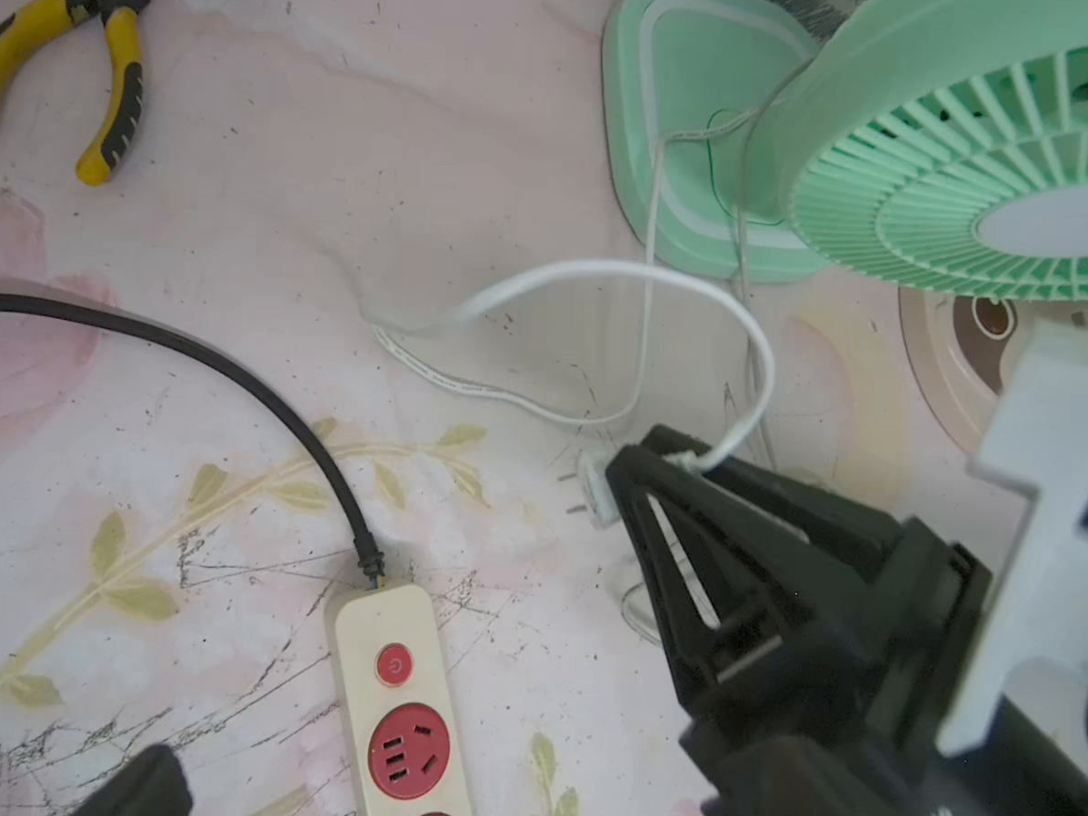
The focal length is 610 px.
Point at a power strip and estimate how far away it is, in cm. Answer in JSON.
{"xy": [407, 760], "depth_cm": 26.8}
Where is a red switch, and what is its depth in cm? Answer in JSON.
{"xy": [394, 658], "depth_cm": 27.0}
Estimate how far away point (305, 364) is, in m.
0.30
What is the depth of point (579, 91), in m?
0.39
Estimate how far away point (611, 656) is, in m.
0.34
